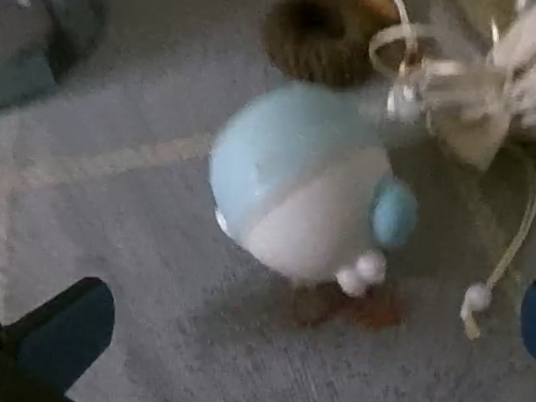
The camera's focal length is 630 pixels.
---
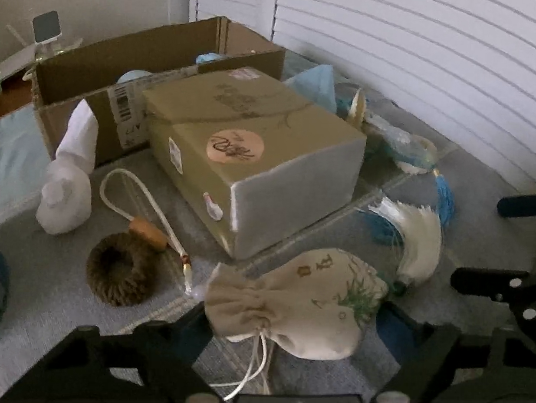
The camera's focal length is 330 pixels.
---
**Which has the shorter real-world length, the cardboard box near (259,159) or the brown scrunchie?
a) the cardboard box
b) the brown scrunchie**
b)

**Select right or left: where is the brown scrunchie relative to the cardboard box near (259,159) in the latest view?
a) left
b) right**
a)

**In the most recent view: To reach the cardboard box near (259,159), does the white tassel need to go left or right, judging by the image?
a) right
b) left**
b)

